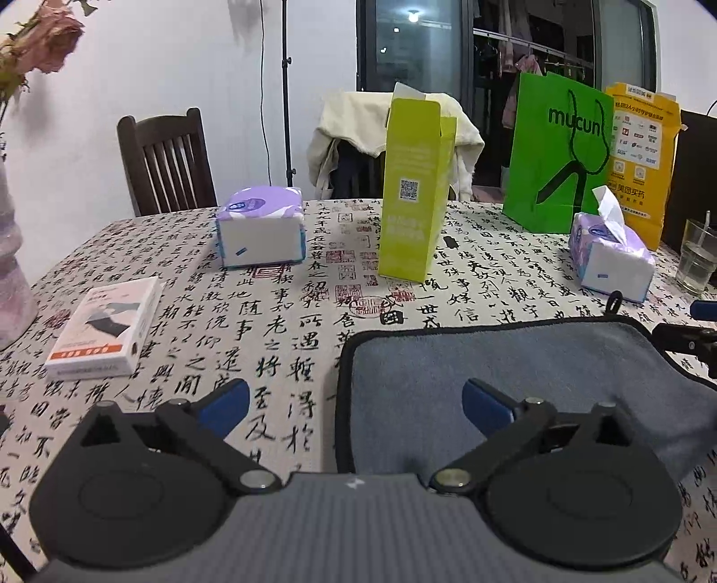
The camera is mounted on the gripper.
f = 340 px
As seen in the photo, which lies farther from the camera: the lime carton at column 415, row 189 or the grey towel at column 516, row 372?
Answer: lime carton
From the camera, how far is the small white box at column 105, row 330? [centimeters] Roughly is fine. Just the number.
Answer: 24
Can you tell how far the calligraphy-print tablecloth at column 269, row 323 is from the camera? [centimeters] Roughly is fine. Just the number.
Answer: 29
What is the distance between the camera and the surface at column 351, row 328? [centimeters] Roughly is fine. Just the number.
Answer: 28
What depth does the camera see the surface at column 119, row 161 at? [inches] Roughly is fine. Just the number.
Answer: 23
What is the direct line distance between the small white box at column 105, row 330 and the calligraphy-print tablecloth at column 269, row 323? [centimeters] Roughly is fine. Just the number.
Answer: 16
